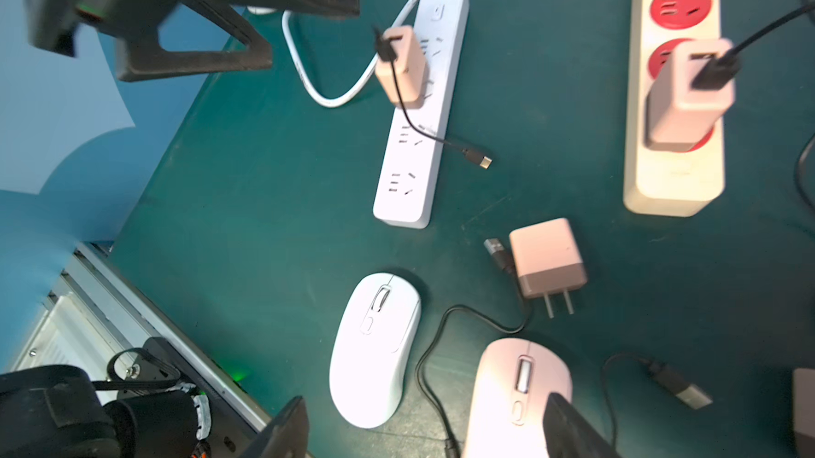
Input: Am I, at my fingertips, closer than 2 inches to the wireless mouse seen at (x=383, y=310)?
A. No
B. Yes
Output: A
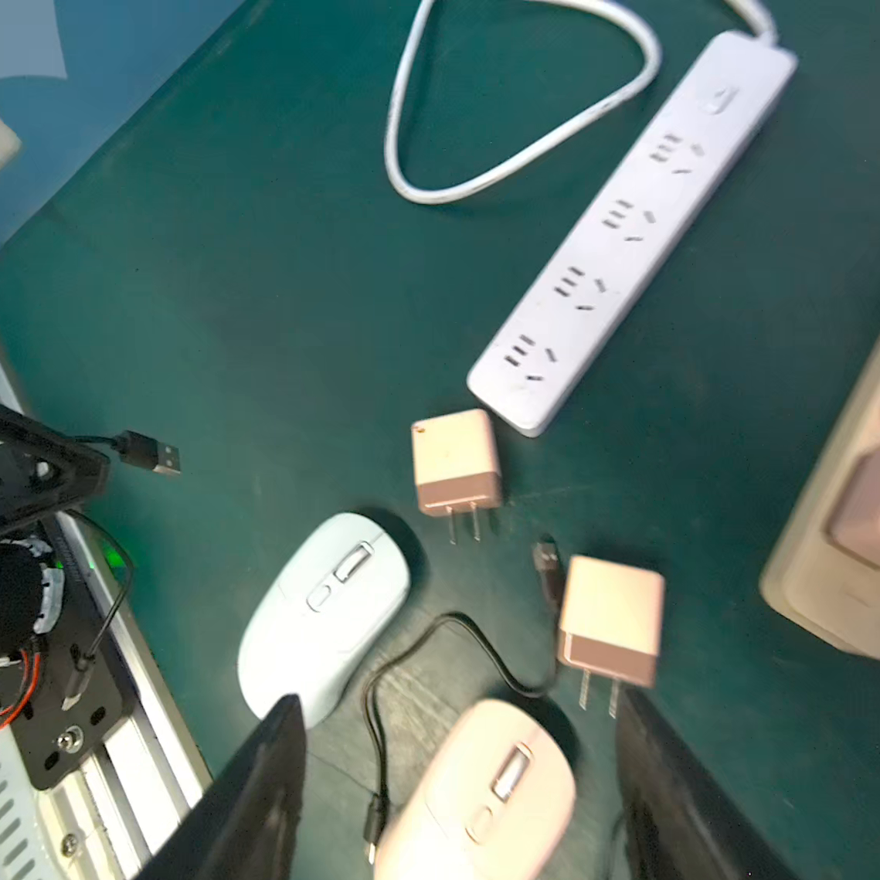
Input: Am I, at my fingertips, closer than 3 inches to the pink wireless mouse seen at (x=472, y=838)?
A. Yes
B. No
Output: B
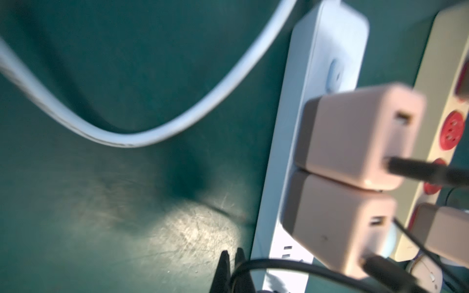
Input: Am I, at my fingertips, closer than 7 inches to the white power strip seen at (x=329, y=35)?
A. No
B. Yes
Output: B
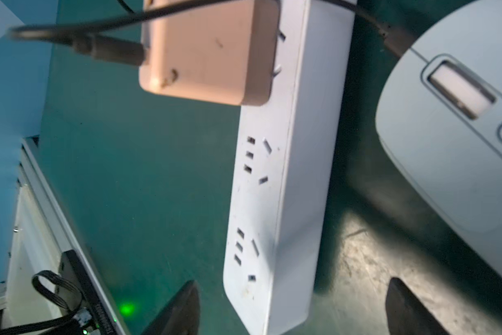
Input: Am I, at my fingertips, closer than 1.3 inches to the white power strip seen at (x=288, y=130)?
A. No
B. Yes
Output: A
